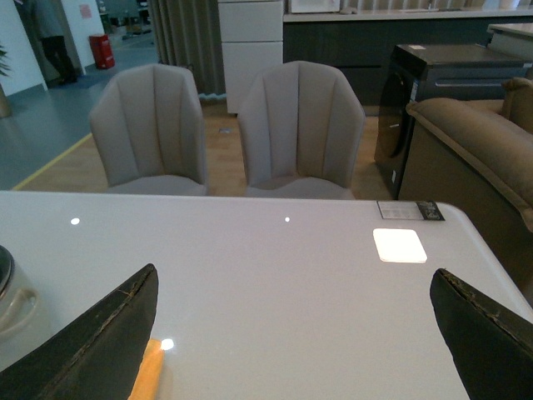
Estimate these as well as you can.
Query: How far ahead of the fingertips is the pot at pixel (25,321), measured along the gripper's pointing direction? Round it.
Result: ~18 centimetres
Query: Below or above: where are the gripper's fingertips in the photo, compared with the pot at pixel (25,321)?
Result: above
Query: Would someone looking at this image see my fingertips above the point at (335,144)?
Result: no
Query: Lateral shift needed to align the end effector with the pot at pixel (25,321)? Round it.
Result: 28 centimetres left
